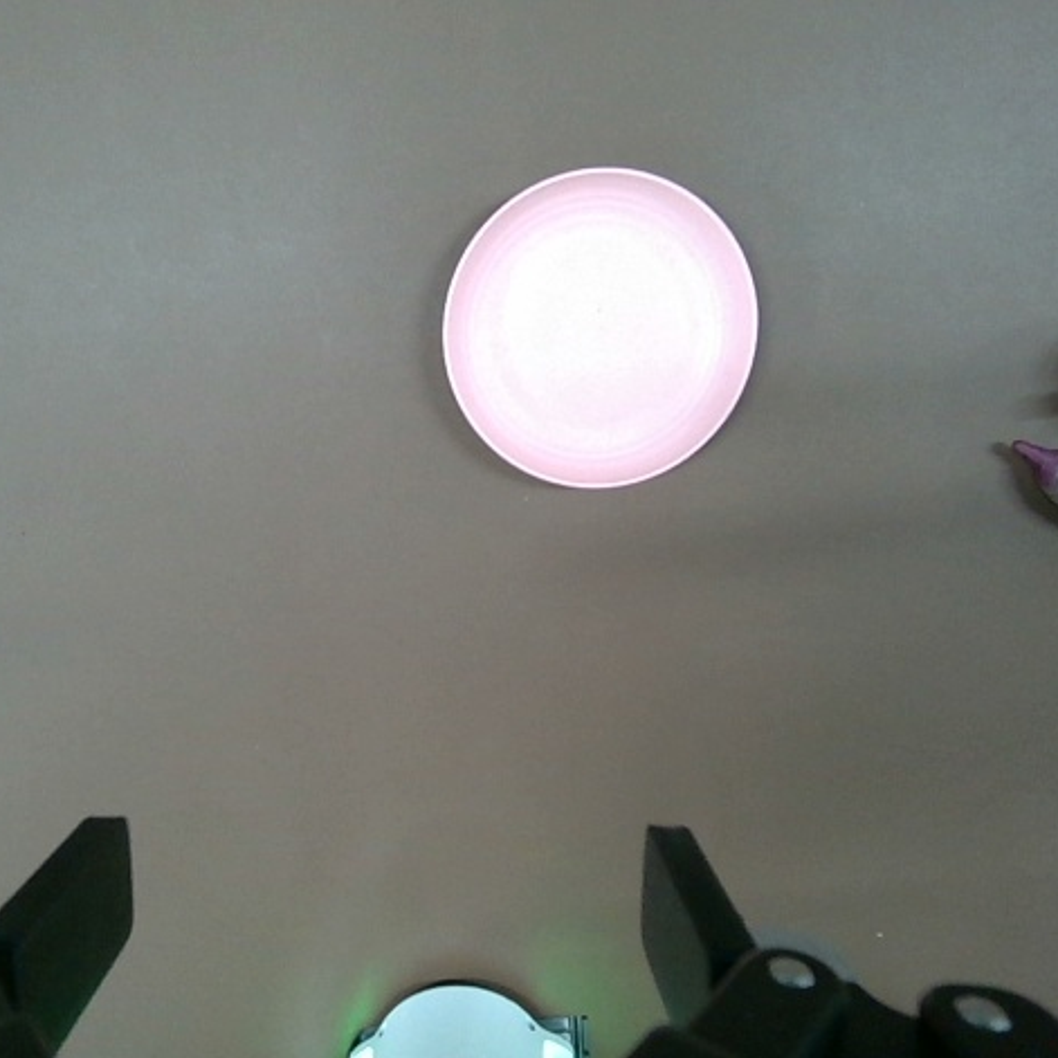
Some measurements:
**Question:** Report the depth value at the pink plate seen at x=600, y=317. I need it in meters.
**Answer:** 0.569 m

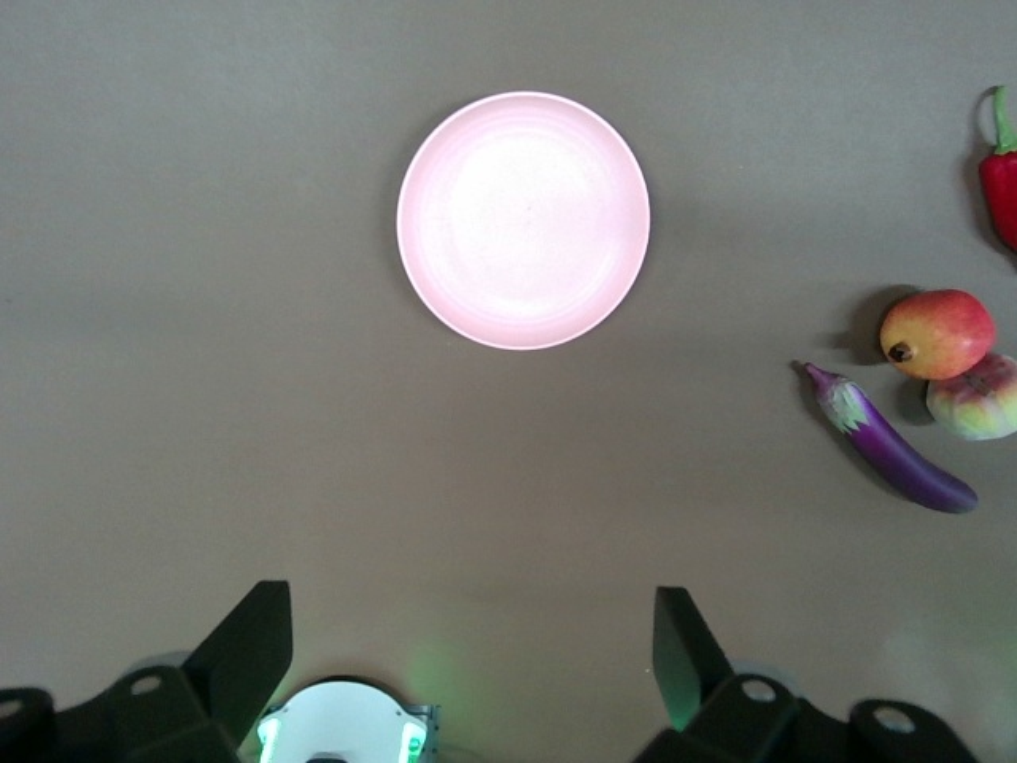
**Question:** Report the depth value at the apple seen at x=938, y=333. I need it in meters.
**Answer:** 0.494 m

